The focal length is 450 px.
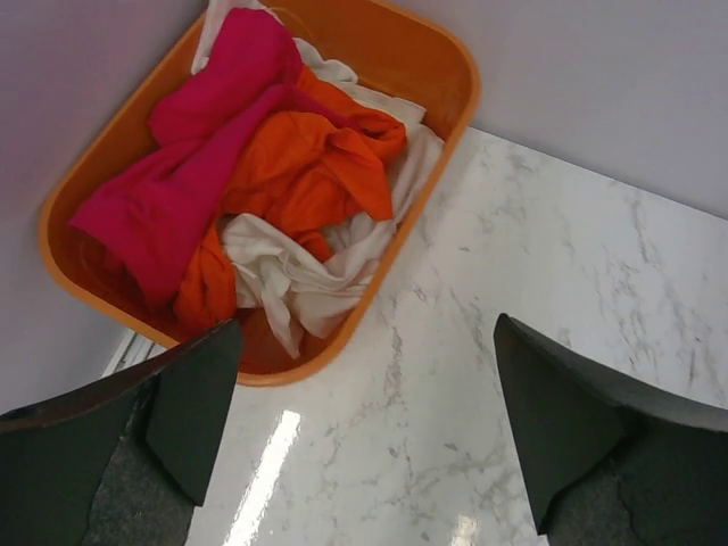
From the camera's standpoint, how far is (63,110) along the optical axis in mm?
341

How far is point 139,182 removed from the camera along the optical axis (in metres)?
0.386

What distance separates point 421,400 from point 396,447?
56 millimetres

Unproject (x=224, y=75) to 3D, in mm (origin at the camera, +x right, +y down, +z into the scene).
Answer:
(-140, -192, 427)

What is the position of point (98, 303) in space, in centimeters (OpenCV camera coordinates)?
(-20.5, 2.1, 33.4)

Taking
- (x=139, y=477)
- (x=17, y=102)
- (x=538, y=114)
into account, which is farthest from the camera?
(x=538, y=114)

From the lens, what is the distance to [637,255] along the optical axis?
1.830ft

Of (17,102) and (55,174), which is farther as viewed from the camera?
(55,174)

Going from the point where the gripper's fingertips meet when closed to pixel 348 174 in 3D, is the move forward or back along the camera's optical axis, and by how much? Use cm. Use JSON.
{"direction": "forward", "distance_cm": 26.8}

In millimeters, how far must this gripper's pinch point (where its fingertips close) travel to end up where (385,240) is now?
267

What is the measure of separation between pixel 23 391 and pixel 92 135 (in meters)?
0.249

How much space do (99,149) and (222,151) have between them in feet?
0.335

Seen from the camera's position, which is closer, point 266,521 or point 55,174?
point 55,174

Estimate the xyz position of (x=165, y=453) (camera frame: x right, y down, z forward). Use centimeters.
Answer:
(-4.4, 3.9, 9.6)

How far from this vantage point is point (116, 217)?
36.4cm

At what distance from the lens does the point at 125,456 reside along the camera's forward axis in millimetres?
80

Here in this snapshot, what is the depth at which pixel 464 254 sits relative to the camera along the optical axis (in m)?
0.546

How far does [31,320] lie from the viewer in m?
0.392

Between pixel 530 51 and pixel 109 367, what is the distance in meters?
0.586

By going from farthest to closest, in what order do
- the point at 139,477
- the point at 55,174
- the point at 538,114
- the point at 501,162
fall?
the point at 501,162
the point at 538,114
the point at 55,174
the point at 139,477

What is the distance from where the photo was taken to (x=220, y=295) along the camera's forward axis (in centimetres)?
40.6

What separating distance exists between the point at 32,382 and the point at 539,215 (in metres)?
0.587

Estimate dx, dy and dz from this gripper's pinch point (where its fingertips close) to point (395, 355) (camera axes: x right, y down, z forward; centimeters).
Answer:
(3.0, 7.2, 35.5)

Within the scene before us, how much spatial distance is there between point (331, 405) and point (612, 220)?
422 mm

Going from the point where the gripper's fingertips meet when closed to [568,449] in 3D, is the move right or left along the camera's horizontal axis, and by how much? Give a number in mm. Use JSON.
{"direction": "right", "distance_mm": 44}

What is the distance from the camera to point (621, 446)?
0.075 m

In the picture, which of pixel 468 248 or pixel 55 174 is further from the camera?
pixel 468 248
